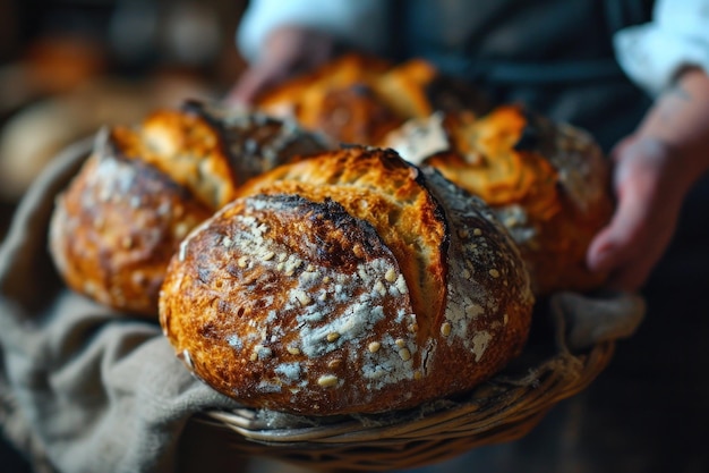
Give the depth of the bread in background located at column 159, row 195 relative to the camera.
around 66.8 cm
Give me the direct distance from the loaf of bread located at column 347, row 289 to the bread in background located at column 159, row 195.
around 17.6 cm
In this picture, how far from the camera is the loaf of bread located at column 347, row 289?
around 54.6 cm
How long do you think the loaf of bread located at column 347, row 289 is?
around 18.9 cm
